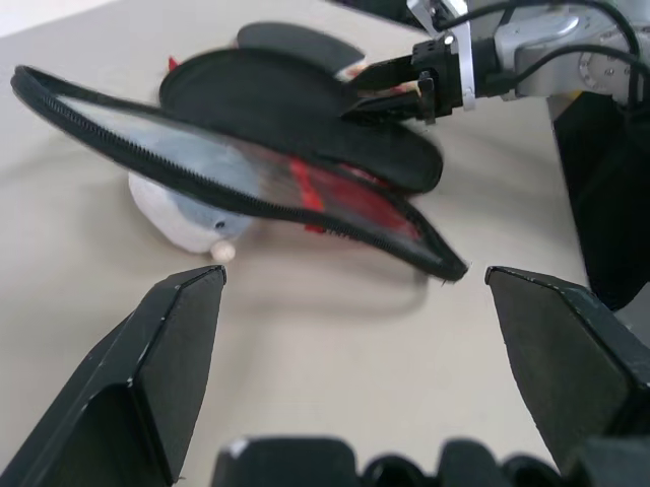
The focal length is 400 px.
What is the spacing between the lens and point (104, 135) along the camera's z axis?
0.474 ft

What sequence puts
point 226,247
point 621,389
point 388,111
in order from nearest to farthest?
point 621,389, point 226,247, point 388,111

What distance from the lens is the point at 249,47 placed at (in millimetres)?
441

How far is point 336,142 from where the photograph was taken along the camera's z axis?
350mm

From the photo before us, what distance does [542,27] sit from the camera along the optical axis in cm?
30.1

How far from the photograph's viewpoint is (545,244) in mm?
342

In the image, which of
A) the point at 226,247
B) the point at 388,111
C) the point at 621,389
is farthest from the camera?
the point at 388,111

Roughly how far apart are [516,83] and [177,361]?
0.339 metres

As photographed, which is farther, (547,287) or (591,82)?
(591,82)

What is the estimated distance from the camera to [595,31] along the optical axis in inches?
11.26

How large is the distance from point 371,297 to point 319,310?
1.52 inches

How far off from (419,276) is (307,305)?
90 mm

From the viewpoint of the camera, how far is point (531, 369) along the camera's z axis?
0.270 feet

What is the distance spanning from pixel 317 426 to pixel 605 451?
0.171m

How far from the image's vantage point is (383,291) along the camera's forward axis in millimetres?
274

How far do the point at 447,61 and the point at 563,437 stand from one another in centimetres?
30.7

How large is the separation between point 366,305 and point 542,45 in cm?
24.0

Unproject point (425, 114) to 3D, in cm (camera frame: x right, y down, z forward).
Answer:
(8.7, -11.2, 33.6)

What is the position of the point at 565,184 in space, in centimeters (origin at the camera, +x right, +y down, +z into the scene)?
(25.7, -6.6, 41.8)

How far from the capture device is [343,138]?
0.356 m

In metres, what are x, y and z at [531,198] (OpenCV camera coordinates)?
(0.204, -0.047, 0.386)

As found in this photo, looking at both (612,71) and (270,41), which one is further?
(270,41)

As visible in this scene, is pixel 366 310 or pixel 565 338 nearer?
pixel 565 338
